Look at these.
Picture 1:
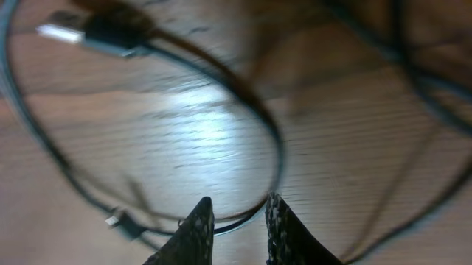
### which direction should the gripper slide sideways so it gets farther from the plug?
right

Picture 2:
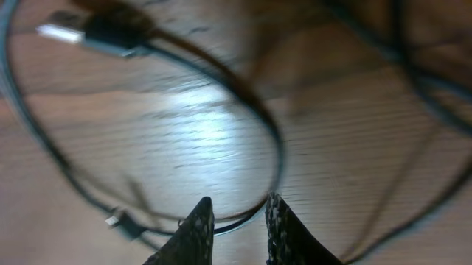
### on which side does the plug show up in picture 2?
left

